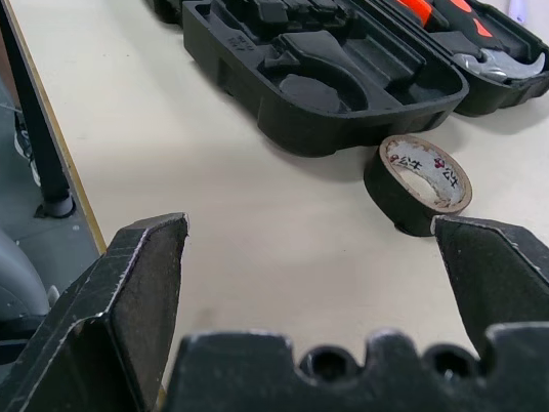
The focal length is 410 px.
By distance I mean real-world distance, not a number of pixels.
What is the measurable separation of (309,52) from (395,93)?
0.215ft

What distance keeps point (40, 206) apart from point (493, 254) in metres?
1.00

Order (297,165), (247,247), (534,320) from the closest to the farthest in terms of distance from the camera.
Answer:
(534,320)
(247,247)
(297,165)

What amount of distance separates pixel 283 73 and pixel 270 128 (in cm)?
4.5

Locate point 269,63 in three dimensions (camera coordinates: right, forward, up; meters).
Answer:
(-0.002, 0.209, 0.074)

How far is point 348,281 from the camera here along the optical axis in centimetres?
15.0

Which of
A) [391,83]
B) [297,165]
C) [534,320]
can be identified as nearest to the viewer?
[534,320]

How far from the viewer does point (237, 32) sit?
8.26 inches

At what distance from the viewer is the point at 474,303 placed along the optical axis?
0.08 metres

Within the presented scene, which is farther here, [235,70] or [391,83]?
[391,83]

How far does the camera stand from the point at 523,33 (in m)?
0.31

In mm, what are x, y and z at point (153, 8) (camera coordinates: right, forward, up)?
(-72, 243, 118)

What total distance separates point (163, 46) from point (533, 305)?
21.8cm

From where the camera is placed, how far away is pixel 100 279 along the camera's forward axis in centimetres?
6.5

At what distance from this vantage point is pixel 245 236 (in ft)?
0.50

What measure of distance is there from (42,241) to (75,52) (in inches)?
29.74

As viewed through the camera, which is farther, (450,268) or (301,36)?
(301,36)

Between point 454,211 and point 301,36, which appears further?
point 301,36

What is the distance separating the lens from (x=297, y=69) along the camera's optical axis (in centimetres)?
21.7

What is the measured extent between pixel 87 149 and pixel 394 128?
14.3 centimetres

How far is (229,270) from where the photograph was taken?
0.459 ft

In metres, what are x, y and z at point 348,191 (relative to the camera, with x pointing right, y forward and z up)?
(0.034, 0.185, 0.007)

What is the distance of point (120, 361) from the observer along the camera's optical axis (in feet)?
0.20
